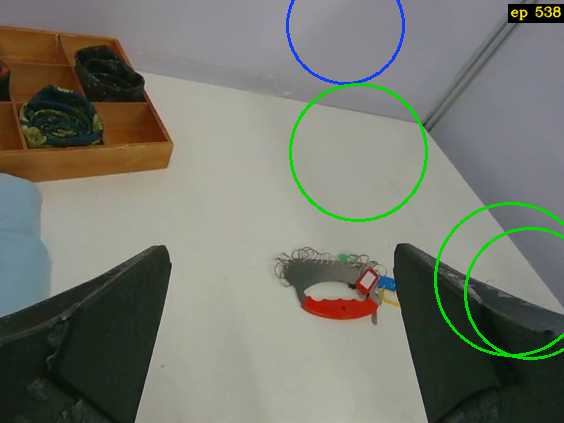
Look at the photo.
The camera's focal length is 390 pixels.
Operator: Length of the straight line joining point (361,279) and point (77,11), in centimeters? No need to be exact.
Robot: 59 centimeters.
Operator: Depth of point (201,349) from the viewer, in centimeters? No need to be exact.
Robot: 41 centimeters.
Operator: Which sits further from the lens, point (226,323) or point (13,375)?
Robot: Point (226,323).
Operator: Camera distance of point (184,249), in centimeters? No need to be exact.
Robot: 48 centimeters.
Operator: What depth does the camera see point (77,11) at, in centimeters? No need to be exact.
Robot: 59 centimeters.
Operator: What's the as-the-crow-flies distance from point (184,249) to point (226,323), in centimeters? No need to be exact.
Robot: 11 centimeters.
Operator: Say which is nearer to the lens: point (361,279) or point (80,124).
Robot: Point (80,124).
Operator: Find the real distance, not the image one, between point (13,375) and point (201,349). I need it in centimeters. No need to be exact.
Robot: 37 centimeters.
